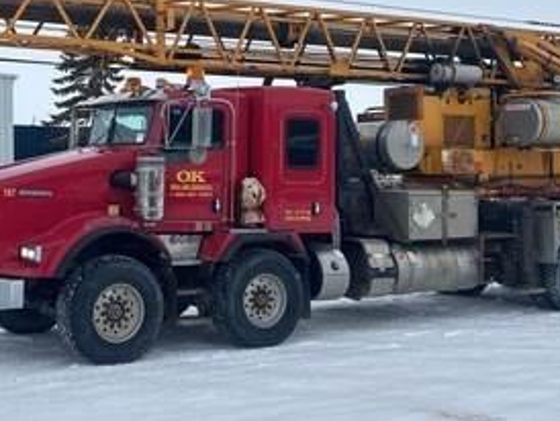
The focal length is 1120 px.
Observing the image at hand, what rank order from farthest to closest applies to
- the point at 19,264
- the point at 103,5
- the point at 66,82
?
1. the point at 66,82
2. the point at 103,5
3. the point at 19,264

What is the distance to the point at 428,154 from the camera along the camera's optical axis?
15.8m

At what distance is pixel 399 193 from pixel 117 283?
14.9 feet

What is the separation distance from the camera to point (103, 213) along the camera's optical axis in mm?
11571

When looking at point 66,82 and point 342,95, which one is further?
point 66,82

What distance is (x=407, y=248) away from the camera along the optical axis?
1462cm

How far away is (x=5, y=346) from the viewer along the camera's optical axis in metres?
12.4

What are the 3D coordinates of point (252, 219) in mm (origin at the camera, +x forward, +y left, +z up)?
(12530, 310, -101)

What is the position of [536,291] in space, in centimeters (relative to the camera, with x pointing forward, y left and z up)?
(1588, -348, -109)

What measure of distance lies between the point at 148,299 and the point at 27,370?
1.45m

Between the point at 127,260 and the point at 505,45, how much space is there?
7.97 m

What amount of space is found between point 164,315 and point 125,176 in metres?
1.61

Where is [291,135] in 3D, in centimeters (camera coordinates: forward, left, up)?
(1298, -13, 86)

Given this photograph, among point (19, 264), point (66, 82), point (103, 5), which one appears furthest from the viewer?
point (66, 82)

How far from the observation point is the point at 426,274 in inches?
575

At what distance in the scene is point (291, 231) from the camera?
42.2 ft

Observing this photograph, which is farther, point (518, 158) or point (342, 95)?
point (518, 158)

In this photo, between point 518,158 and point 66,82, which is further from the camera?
point 66,82

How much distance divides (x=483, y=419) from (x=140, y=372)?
348 centimetres

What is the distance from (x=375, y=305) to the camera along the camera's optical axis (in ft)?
54.7

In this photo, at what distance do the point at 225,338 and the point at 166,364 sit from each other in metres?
1.24

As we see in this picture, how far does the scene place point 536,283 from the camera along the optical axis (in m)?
15.8

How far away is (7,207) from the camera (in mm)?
11033
